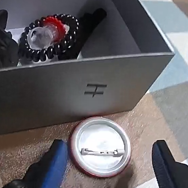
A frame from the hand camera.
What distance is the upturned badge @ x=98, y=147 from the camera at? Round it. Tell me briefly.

It's about 13 centimeters away.

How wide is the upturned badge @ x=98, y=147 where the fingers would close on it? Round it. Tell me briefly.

About 4 centimeters.

